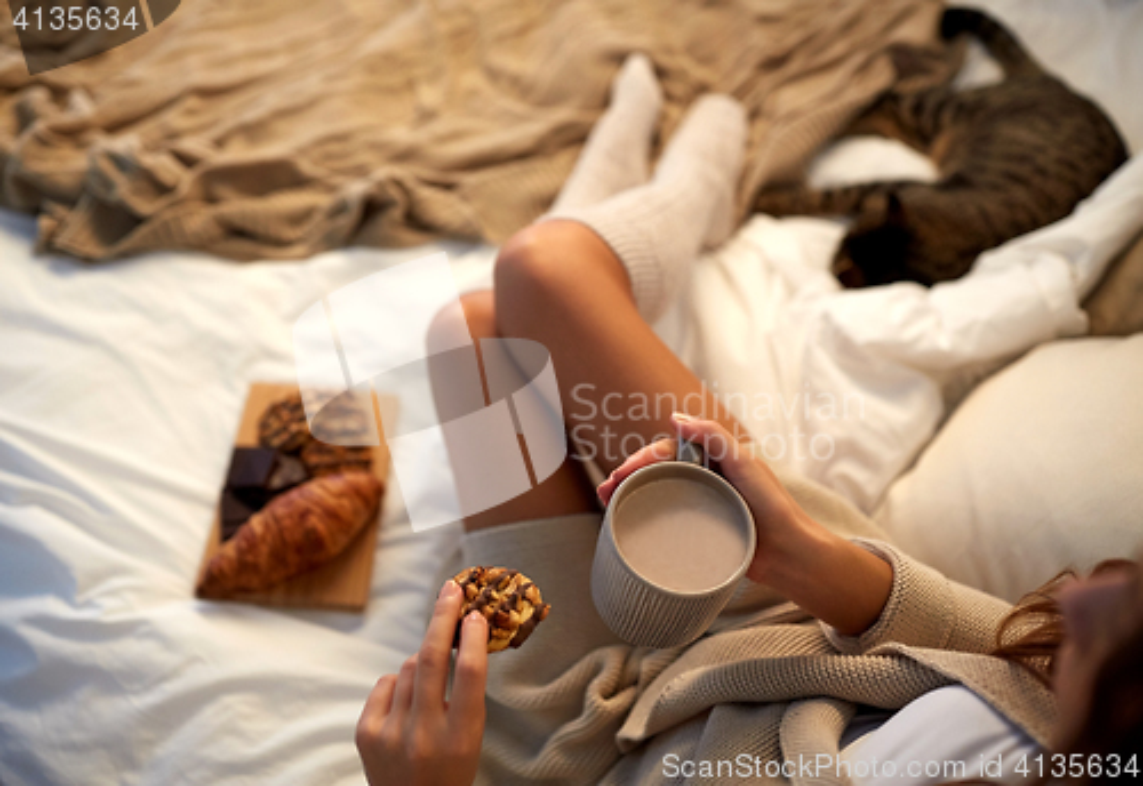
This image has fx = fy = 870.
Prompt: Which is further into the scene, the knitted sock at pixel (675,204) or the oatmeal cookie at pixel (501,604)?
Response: knitted sock

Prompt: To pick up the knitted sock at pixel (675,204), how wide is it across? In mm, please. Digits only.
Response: 111

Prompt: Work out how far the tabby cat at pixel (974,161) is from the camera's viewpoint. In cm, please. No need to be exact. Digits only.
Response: 119

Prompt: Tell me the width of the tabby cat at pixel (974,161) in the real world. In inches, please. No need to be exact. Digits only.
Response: 9

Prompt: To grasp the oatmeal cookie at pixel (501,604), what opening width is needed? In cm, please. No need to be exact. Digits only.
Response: 6

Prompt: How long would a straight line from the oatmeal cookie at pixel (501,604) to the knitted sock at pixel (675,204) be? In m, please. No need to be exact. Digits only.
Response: 0.54

